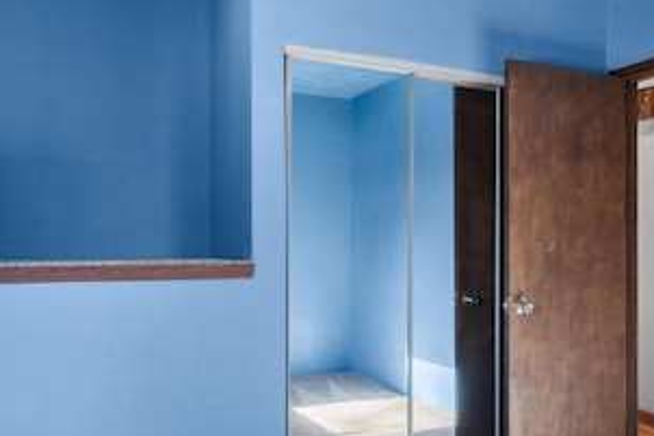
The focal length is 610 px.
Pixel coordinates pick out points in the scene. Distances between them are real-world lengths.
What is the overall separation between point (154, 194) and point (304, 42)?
1.06 meters

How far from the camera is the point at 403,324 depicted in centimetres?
329

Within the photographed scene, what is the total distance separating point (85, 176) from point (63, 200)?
15 cm

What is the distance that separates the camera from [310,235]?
355 cm

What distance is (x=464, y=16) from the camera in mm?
2824

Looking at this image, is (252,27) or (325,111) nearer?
(252,27)

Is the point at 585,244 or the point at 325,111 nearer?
the point at 585,244

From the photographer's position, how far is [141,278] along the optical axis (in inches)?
86.7

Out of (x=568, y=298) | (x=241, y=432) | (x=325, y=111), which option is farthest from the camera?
(x=325, y=111)

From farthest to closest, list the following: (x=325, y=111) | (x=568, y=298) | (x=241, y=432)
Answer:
1. (x=325, y=111)
2. (x=568, y=298)
3. (x=241, y=432)

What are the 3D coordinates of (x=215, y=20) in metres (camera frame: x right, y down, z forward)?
(-0.53, -0.93, 3.00)

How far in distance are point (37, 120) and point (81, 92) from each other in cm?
23

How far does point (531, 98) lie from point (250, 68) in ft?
4.11

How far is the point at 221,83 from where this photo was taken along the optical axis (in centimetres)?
285

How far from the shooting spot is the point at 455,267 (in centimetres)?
298

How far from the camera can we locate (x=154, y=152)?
9.82 feet

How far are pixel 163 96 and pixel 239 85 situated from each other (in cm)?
63

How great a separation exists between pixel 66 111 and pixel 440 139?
1819mm

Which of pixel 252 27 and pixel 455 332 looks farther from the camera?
pixel 455 332

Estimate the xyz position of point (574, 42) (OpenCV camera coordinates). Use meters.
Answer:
(1.25, -0.87, 3.09)

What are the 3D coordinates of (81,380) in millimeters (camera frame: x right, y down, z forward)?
(-842, 562, 2107)

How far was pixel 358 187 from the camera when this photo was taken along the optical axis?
3646 mm

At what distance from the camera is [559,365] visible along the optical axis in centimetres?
278
